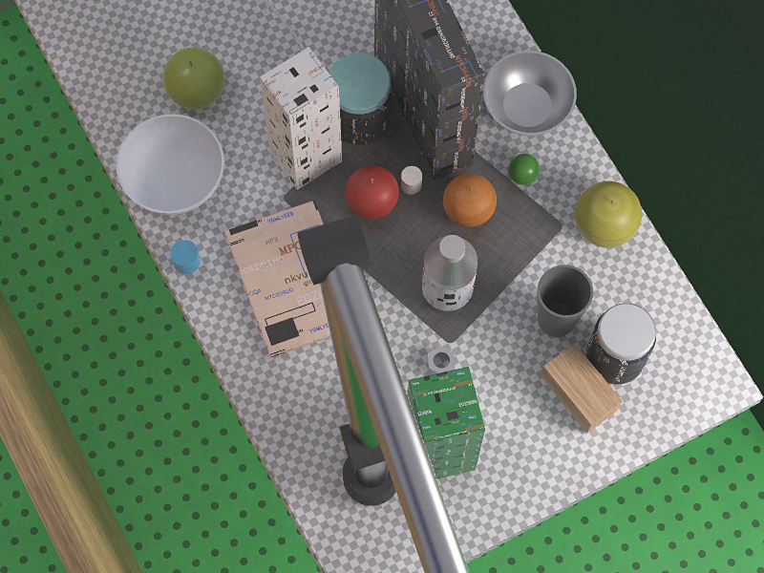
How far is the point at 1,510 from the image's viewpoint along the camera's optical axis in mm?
2869

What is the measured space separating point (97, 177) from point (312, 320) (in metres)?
1.053

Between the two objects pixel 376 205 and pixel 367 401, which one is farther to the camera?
pixel 376 205

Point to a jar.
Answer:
[363,97]

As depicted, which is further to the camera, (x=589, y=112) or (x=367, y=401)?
(x=589, y=112)

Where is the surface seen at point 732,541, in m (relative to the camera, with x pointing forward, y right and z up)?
(2.858, 0.576, -0.419)

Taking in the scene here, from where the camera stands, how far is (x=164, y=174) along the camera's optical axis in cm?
220.1

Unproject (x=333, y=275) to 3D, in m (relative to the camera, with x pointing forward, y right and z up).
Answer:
(1.616, -0.045, 0.010)

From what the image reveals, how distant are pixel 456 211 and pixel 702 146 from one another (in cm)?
58.8

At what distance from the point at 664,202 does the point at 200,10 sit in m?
0.921

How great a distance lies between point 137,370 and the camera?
116.17 inches

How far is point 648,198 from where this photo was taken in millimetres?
2894

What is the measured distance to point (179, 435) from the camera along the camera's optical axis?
2913 millimetres

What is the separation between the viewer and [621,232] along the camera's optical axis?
2.117m

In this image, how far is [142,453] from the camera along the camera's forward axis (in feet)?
9.523

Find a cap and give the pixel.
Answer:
(411, 180)

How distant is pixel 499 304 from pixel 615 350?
19.0cm

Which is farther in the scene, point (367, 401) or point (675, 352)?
point (675, 352)

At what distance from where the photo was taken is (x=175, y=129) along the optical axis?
2.195m
